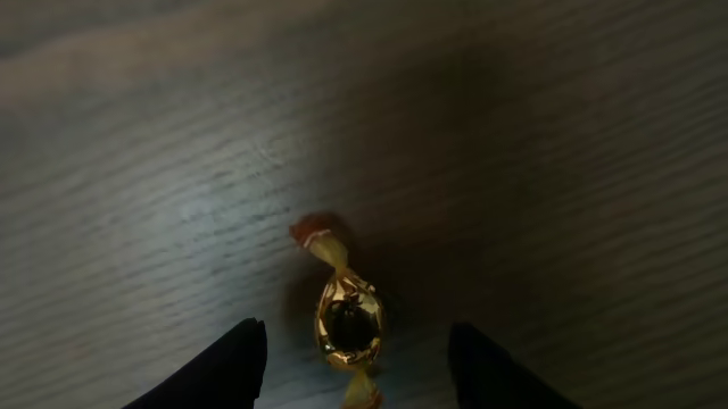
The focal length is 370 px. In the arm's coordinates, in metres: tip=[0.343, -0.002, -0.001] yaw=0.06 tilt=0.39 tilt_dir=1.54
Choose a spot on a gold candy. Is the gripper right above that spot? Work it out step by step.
Gold candy: at (349, 320)
Going straight down, the gripper lands at: (362, 318)
Offset right in the image ≈ -0.004 m
Offset up in the image ≈ -0.001 m
Image right, in the arm's axes = (cos(yaw), sin(yaw)) = (cos(0.06), sin(0.06)) = (0.998, 0.060)
Image up, in the arm's axes = (-sin(yaw), cos(yaw)) = (-0.060, 0.998)
Move = offset right · image right + offset up · image up = -0.004 · (0.998, 0.060) + (-0.001) · (-0.060, 0.998) = (-0.004, -0.001) m
Target = tip + move = (0.343, -0.002) + (-0.004, -0.001) = (0.339, -0.003) m
Length of the move = √((-0.004)² + (-0.001)²) = 0.004 m
Lined up (within 0.02 m)? 0.004 < 0.02, so yes
